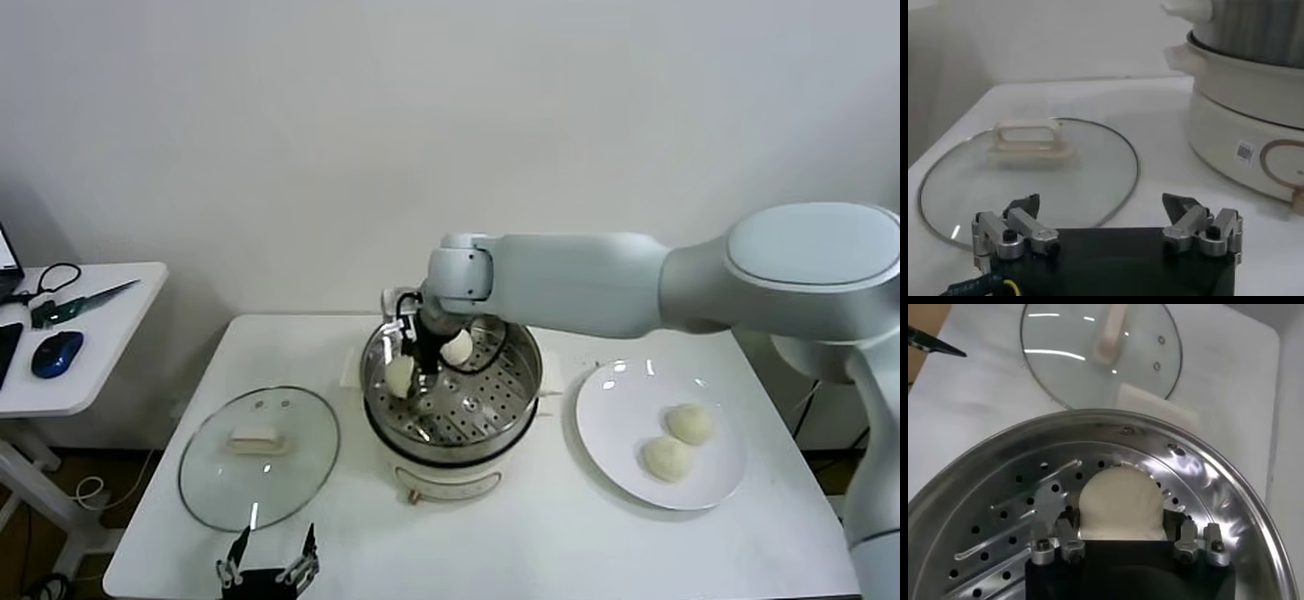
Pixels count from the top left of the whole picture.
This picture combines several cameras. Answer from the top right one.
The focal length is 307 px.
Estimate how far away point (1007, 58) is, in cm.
72.3
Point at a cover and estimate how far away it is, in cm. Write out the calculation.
Pixel: (1029, 178)
Opposite edges: (917, 198), (1137, 158)
Size in pixels = √((1137 - 917)² + (198 - 158)²) = 224 px
Physical size ≈ 28.5 cm
Depth = focal length × physical size / size in pixels = 307 × 28.5 / 224 = 39.1 cm
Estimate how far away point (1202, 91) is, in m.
0.362
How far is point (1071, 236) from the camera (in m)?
0.169
